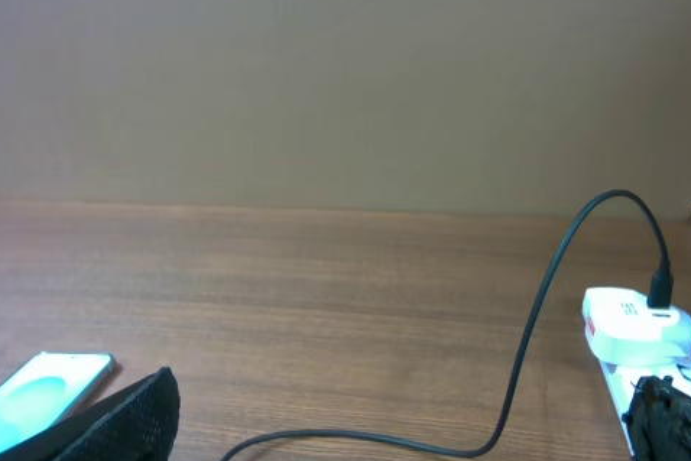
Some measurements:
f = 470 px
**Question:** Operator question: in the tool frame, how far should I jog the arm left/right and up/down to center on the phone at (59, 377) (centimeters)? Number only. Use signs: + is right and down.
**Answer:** -26.0, 17.7

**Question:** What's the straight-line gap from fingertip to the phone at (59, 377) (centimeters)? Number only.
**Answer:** 37.1

